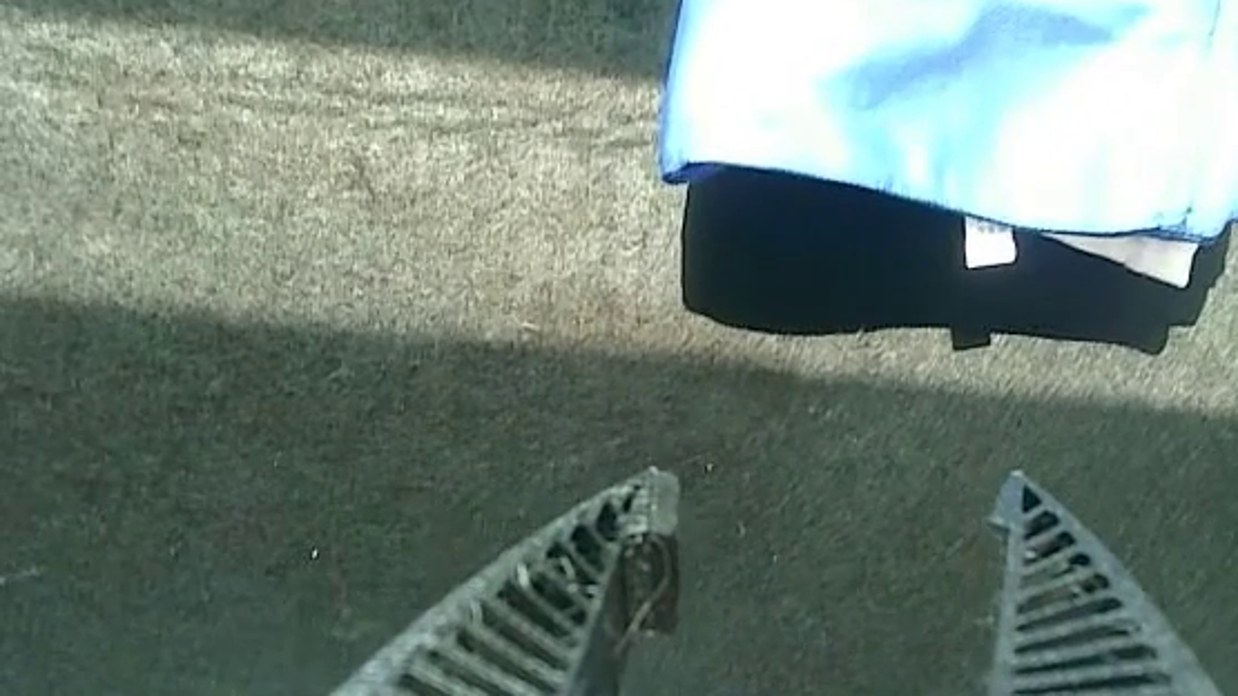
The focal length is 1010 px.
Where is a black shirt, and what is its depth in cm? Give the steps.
Position in the image: (895, 259)
Endpoints: (681, 242), (1202, 305)
Size in pixels = √((1202 - 681)² + (305 - 242)²) = 525 px
Physical size ≈ 17.3 cm
Depth = focal length × physical size / size in pixels = 1010 × 17.3 / 525 = 33.3 cm
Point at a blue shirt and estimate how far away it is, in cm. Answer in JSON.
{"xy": [980, 25], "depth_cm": 27.0}
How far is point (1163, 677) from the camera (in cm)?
9.5
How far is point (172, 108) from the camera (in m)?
0.290
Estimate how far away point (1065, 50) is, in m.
0.276
